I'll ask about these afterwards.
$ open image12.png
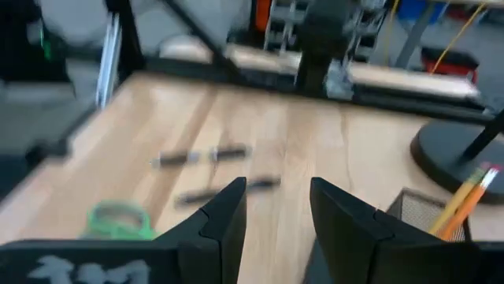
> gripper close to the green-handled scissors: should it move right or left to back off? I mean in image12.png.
right
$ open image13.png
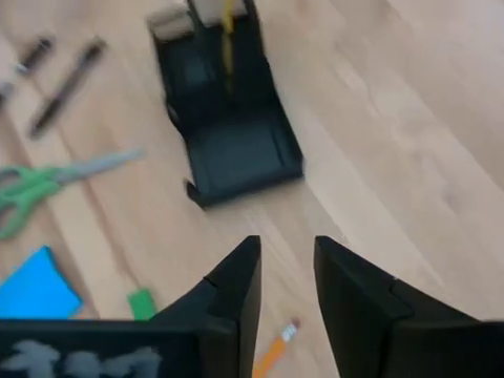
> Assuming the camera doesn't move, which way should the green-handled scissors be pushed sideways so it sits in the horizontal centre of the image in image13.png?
right
